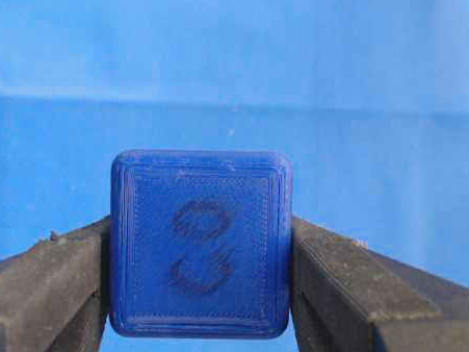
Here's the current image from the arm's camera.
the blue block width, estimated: 0.04 meters
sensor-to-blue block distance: 0.14 meters
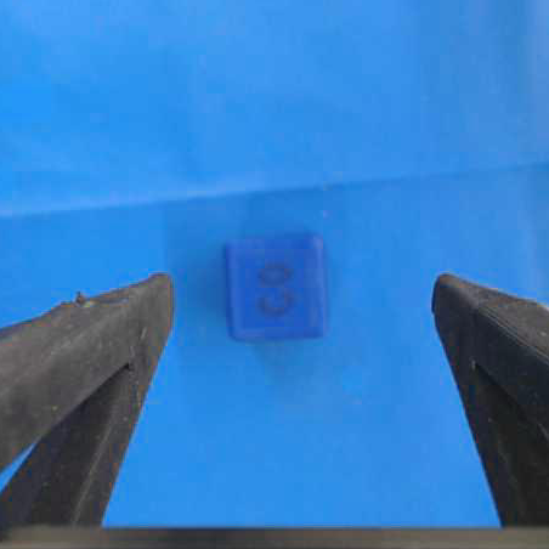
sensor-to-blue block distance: 0.31 meters
